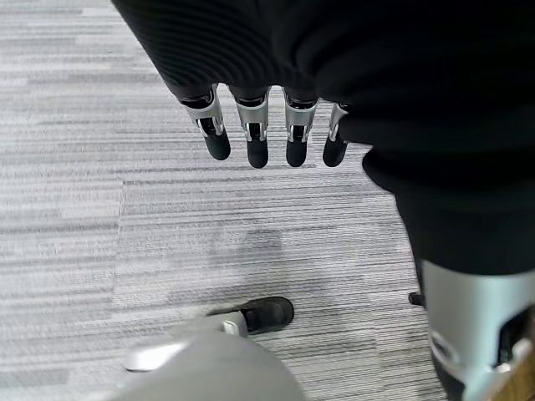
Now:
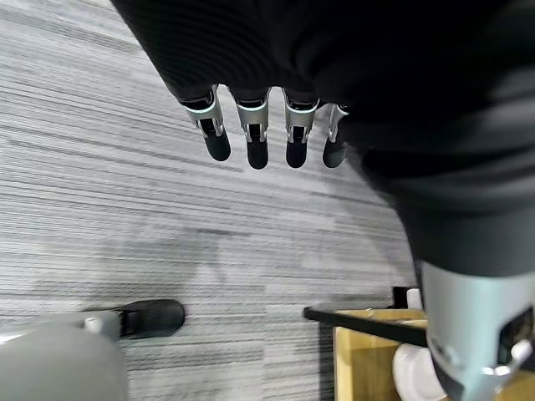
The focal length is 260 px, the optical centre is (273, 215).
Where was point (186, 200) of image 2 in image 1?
[272, 204]
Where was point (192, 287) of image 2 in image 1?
[294, 283]
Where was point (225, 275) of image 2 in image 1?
[321, 268]
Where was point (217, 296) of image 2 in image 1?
[318, 289]
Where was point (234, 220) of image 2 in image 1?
[318, 215]
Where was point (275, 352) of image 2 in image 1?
[388, 340]
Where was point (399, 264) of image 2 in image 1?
hidden
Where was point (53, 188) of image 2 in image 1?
[165, 214]
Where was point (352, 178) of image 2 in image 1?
hidden
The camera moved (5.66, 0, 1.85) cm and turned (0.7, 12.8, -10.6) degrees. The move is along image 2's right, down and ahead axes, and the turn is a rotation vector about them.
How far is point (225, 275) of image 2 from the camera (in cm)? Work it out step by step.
Match in image 1: (321, 268)
Lens distortion: small
Corrected for the turn = (321, 268) rotated by (-0.7, -12.8, 10.6) degrees = (252, 273)
Shift in x = 252 - 225 = 27 px
Pixels from centre = 252 - 273 = -21 px
Depth = (focal length * move right - pixels from centre * move ahead) / shift = (260 * 5.66 - (-21) * 1.85) / 27 = (1471.6 - (-38.85)) / 27 = 1510.45 / 27 = 55.9 cm
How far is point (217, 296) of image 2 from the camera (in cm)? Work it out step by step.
Match in image 1: (318, 289)
Lens distortion: small
Corrected for the turn = (318, 289) rotated by (-0.7, -12.8, 10.6) degrees = (245, 294)
Shift in x = 245 - 217 = 28 px
Pixels from centre = 245 - 273 = -28 px
Depth = (focal length * move right - pixels from centre * move ahead) / shift = (260 * 5.66 - (-28) * 1.85) / 28 = (1471.6 - (-51.8)) / 28 = 1523.4 / 28 = 54.4 cm
